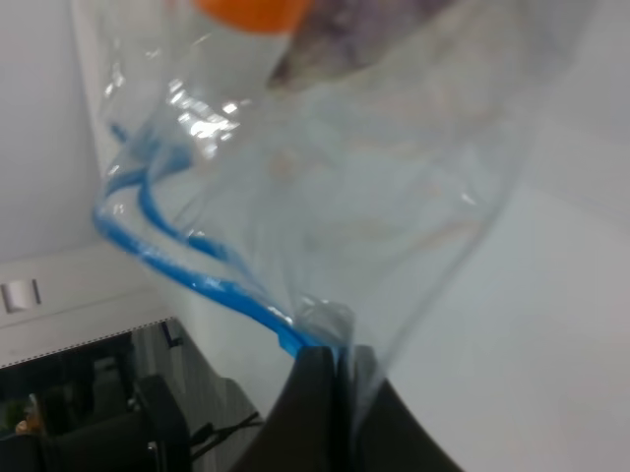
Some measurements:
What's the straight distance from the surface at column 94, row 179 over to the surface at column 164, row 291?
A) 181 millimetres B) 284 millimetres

B) 284 millimetres

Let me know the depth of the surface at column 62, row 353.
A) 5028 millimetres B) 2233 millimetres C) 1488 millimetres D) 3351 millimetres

C) 1488 millimetres

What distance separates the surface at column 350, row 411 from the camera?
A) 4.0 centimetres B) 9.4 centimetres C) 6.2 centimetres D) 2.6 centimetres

B) 9.4 centimetres

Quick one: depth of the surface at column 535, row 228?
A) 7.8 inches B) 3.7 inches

A) 7.8 inches

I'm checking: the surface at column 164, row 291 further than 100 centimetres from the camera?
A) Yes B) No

B) No

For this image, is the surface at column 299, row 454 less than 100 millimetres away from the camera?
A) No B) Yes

B) Yes

